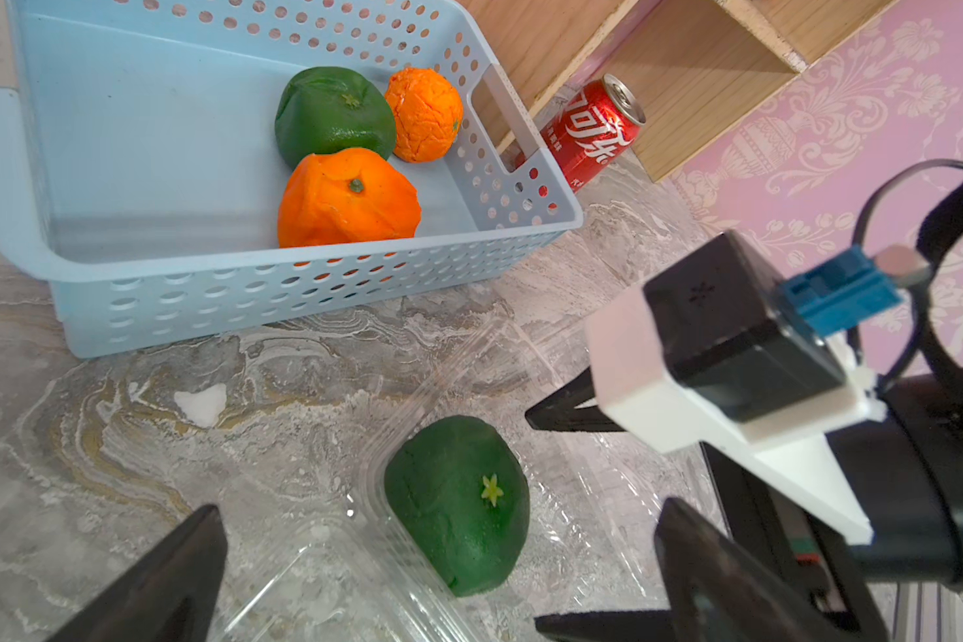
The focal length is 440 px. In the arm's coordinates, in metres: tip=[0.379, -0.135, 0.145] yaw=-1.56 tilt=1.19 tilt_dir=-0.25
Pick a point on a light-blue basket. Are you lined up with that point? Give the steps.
Light-blue basket: at (149, 12)
Spot straight below the gripper: (271, 572)
Error right in the picture: about -0.140 m
Error up in the picture: about 0.257 m
Picture right, in the arm's axes = (cos(yaw), sin(yaw)) = (cos(-1.56), sin(-1.56)) = (0.011, -1.000)
Picture up, in the arm's axes = (-sin(yaw), cos(yaw)) = (1.000, 0.011)
Move = error right * picture right + error up * picture up = -0.140 * (0.011, -1.000) + 0.257 * (1.000, 0.011) = (0.255, 0.143) m
New position = tip + move = (0.379, -0.135) + (0.255, 0.143) = (0.634, 0.008) m
Distance to move = sqrt(0.255^2 + 0.143^2) = 0.292 m
Lined up (within 0.02 m)? 0.292 >= 0.02, so no
